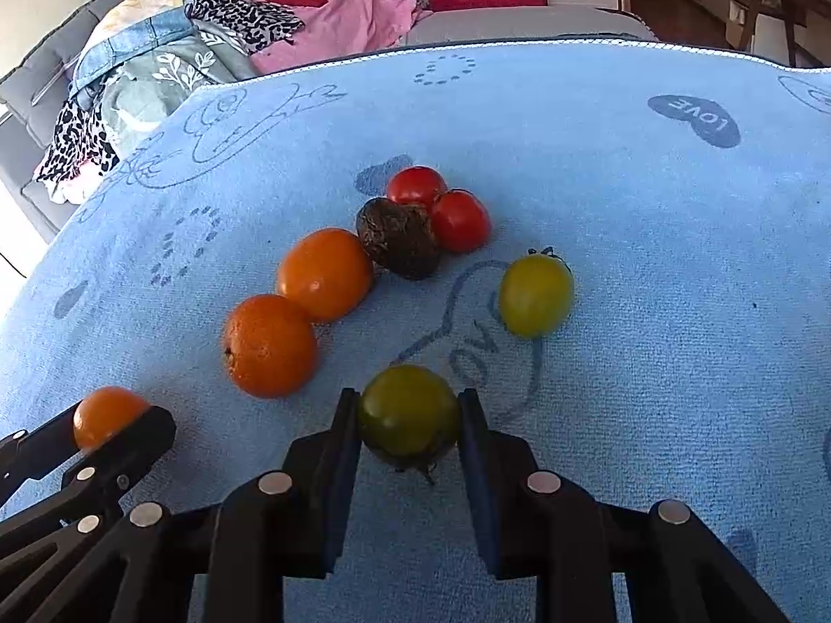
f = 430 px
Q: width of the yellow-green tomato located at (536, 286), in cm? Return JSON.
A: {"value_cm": 2.7}
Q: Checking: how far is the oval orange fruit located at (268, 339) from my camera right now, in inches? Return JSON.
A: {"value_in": 5.7}
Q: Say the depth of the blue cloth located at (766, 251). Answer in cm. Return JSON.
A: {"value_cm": 14.9}
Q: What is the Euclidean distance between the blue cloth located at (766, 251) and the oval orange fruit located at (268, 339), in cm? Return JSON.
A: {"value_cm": 22.0}
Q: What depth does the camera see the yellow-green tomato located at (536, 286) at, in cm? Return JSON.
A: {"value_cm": 14.5}
